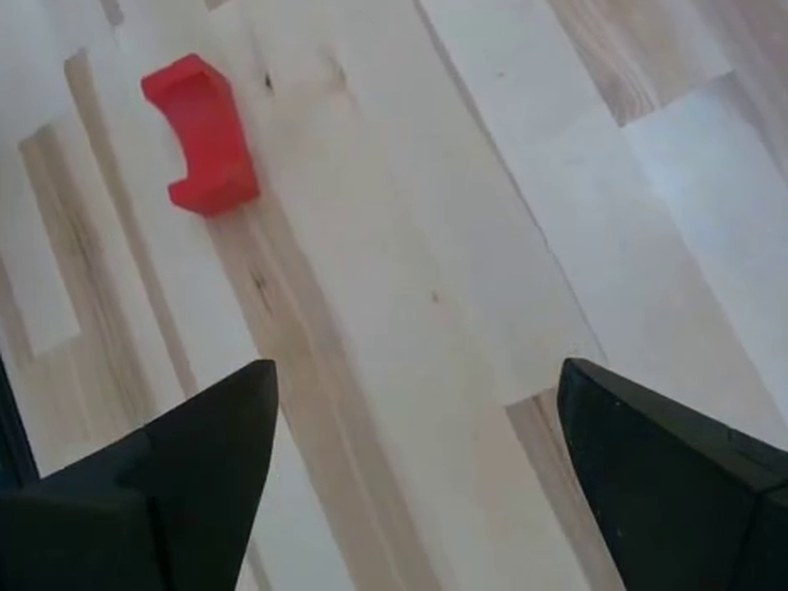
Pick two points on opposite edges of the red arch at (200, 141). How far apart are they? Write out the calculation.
True span ≈ 6.8 cm
Edge pixels: (177, 61), (221, 214)
Span in the image = √((221 − 177)² + (214 − 61)²) = 159 px
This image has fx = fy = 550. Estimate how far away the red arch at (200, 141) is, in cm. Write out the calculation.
Depth = focal length × true span ÷ span in the image = 550 × 6.8 ÷ 159 = 23.5 cm
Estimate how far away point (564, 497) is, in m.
0.210
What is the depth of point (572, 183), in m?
0.215
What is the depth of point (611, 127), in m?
0.212
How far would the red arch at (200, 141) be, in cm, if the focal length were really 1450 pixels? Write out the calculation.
Depth = focal length × true span ÷ span in the image = 1450 × 6.8 ÷ 159 = 62.0 cm
